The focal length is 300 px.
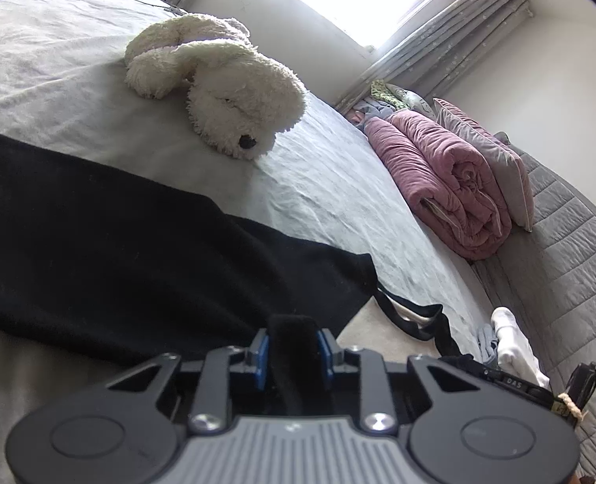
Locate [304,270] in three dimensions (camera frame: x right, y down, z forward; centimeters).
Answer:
(0.5, 2.3, 23.9)

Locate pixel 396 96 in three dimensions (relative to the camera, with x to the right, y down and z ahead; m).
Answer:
(0.680, -1.022, 1.790)

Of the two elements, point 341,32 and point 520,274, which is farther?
point 341,32

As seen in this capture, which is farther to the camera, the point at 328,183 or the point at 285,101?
the point at 328,183

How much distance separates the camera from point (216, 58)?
0.777ft

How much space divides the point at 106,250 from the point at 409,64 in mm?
2413

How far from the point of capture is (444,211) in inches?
34.37

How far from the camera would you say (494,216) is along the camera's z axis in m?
0.902

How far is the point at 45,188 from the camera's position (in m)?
0.117

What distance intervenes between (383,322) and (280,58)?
2.261 meters

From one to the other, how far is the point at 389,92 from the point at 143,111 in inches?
80.68

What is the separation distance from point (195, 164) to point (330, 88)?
7.269 feet

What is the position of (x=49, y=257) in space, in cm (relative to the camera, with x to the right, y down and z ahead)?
(-11.3, 0.4, 9.9)

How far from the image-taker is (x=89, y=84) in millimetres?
203

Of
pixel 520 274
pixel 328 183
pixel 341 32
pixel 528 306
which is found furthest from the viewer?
pixel 341 32

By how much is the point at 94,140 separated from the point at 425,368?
241 mm

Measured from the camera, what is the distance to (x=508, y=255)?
950mm

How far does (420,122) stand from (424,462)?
3.870ft

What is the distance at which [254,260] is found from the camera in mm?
200

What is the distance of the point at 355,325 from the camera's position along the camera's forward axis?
0.237m

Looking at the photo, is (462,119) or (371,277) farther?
(462,119)

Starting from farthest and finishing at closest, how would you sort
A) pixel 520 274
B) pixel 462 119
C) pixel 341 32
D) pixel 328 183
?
pixel 341 32
pixel 462 119
pixel 520 274
pixel 328 183

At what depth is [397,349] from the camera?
0.859 feet
